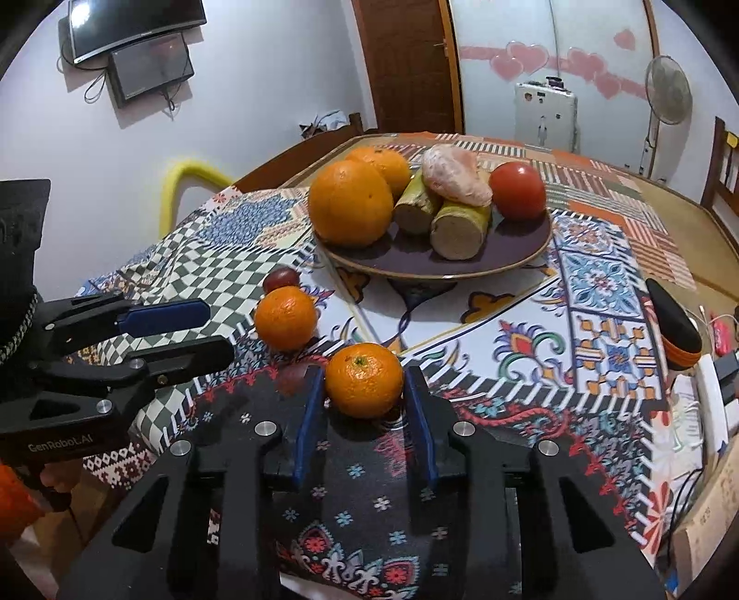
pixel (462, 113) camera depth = 158.4 cm
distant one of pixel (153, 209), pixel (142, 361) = Pixel (153, 209)
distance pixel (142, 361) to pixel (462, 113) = 218.5 cm
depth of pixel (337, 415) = 13.0 cm
